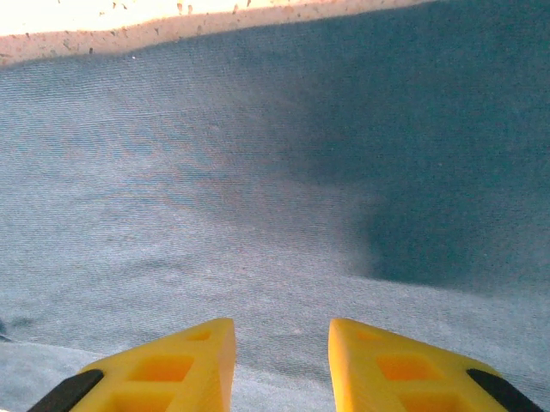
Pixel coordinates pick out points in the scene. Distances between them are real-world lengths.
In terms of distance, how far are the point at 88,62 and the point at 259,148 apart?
0.063 metres

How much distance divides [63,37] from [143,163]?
46 millimetres

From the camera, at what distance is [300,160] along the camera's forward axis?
0.097 m

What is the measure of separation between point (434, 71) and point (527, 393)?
0.337ft

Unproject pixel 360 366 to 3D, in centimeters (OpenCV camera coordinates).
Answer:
(1.6, 3.0, 6.4)

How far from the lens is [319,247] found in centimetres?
10.7

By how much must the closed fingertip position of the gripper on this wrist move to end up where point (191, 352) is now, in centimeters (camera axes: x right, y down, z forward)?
(-1.9, -0.5, -2.3)

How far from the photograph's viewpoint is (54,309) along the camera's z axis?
0.170 meters

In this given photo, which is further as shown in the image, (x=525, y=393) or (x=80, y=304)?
(x=80, y=304)

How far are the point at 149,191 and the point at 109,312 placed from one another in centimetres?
7.3

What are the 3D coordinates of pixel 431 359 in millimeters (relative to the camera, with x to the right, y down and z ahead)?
(31, 30, 66)

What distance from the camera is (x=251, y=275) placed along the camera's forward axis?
12.0 cm

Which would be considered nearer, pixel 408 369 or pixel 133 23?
pixel 408 369

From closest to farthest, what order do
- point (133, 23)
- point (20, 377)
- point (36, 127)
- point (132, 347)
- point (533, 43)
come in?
1. point (533, 43)
2. point (133, 23)
3. point (36, 127)
4. point (132, 347)
5. point (20, 377)

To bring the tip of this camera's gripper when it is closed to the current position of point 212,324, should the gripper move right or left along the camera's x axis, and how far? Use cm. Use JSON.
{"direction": "left", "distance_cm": 1.7}

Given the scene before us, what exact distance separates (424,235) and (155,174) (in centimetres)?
8.8

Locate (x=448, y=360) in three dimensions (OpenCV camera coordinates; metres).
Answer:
(0.034, 0.030, 0.066)

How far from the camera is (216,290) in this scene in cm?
12.9

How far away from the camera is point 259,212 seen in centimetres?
10.9

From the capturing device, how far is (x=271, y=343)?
0.131m

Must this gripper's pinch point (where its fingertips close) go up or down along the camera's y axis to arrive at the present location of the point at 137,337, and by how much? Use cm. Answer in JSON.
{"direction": "down", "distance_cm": 2.6}

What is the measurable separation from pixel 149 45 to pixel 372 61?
2.51 inches

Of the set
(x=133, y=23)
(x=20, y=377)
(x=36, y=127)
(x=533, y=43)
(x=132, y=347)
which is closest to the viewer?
(x=533, y=43)

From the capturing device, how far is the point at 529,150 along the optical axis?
0.257 feet

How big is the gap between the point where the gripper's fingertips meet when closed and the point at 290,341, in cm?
3.8

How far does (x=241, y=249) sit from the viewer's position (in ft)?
0.384
